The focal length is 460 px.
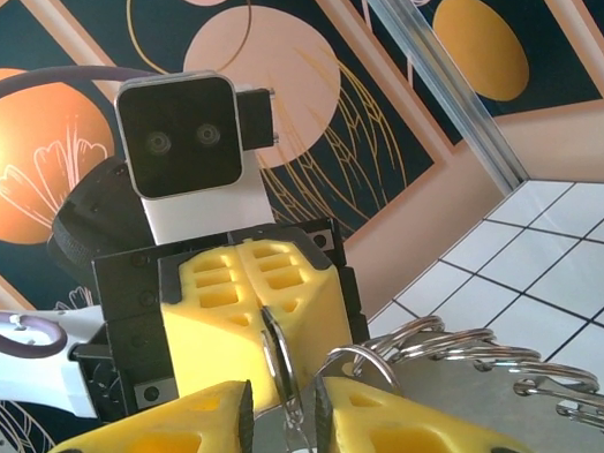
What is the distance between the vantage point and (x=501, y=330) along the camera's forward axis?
0.537 meters

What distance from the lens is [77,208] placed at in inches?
9.01

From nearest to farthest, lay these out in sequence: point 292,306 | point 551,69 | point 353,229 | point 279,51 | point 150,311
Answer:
point 292,306
point 150,311
point 551,69
point 279,51
point 353,229

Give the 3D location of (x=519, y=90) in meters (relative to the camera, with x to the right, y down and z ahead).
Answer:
(0.314, -0.197, 0.678)

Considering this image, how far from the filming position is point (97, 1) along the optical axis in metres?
0.654

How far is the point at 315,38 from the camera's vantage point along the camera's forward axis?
734mm

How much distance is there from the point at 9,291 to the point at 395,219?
639 mm

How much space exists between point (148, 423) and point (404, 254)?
77.0cm

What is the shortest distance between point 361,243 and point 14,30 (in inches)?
24.61

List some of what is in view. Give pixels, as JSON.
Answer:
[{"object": "wire", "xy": [278, 350]}]

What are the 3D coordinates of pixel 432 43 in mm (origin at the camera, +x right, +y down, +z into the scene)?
(209, -293, 744)

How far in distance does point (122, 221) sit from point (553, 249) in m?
0.545

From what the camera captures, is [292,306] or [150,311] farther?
[150,311]

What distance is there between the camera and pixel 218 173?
0.178m

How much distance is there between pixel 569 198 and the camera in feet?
2.143

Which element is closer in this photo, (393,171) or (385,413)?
(385,413)

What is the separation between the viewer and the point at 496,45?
650 mm

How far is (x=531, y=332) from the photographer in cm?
50.4
